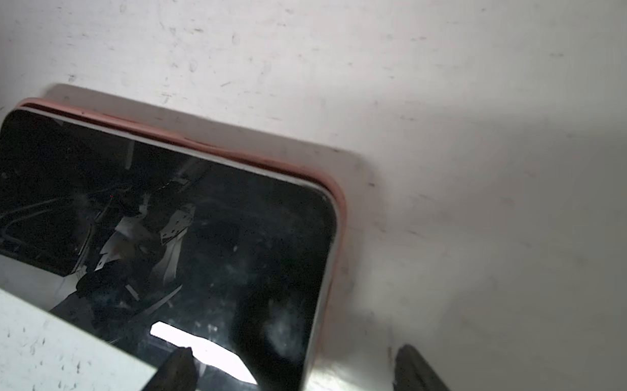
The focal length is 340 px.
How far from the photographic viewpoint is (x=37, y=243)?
0.132 m

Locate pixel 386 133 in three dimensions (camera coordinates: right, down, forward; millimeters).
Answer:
(23, -19, 111)

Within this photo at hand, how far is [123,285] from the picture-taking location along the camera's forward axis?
4.79 inches

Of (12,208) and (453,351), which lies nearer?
(453,351)

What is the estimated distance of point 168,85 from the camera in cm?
12.9

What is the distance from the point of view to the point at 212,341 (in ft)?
0.372

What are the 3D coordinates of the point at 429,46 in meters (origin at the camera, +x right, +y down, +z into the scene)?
(0.036, -0.044, 0.105)

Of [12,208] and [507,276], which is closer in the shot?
[507,276]

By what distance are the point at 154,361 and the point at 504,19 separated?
5.99 inches

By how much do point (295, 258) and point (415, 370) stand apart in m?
0.041

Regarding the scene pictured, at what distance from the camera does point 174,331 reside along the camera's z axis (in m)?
0.117

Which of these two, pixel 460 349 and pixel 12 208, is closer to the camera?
pixel 460 349

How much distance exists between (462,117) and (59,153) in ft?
0.479

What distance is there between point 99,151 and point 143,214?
2.9 centimetres

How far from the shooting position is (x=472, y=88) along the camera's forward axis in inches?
4.09

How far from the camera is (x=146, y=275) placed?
0.119 m

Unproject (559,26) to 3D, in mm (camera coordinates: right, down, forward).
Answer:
(69, -45, 97)

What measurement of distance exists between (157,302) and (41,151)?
75 mm

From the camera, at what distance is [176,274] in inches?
4.56

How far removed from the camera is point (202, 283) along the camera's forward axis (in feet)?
0.372

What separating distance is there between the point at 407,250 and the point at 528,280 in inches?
1.34
